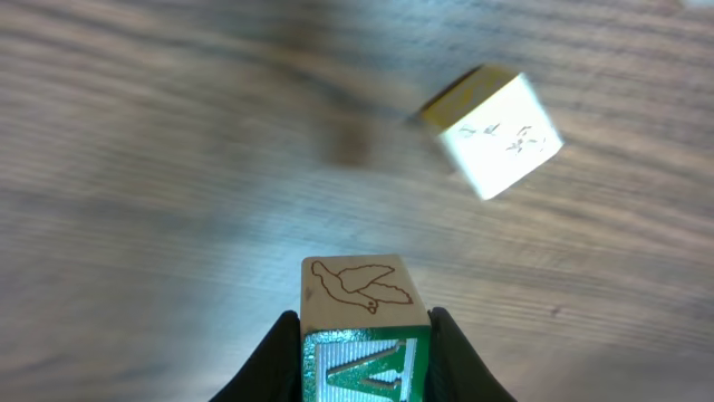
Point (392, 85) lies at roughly 5.3 inches from the camera.
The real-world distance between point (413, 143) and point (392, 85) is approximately 1.0 inches.
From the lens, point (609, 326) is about 7.7 inches away.
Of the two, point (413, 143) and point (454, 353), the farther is point (413, 143).
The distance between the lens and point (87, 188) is 5.6 inches.
